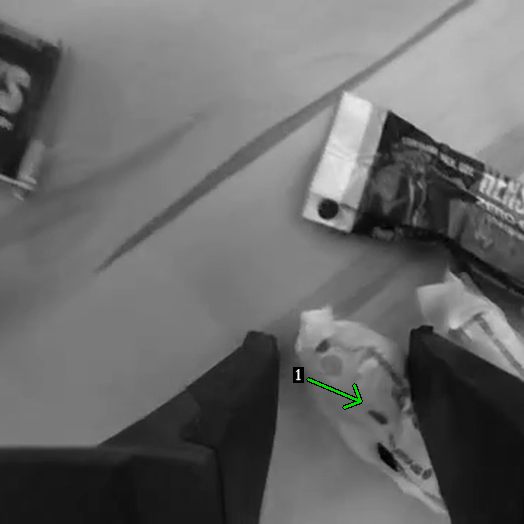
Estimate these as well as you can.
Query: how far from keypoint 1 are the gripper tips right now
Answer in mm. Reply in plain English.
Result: Around 13 millimeters to keypoint 1.
